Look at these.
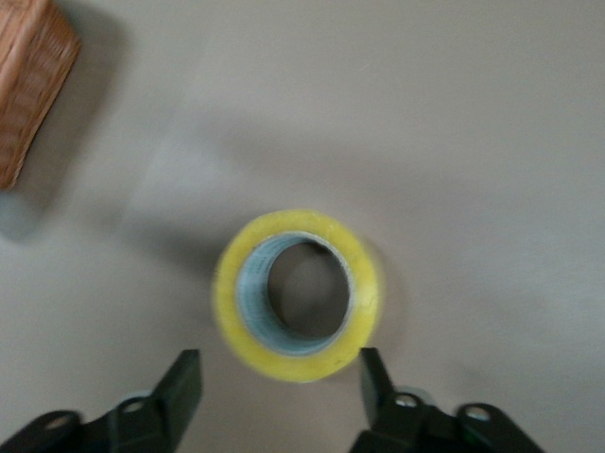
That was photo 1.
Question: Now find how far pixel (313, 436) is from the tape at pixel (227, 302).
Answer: 12.3 cm.

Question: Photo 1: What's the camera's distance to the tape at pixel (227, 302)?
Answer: 23.1 cm.

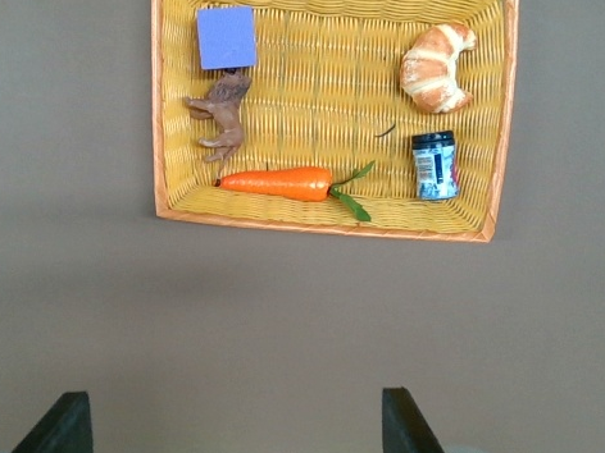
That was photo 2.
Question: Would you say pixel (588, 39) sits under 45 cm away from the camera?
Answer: No.

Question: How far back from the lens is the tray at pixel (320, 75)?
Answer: 59.5 cm.

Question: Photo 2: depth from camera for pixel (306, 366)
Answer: 66.8 cm.

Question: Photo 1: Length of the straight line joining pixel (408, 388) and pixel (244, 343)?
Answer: 11.9 cm.

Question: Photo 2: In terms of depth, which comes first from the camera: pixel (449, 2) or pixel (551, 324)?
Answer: Pixel (449, 2).

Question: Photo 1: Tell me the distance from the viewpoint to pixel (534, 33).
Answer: 25.9 cm.

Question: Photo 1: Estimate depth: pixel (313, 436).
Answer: 26.4 cm.

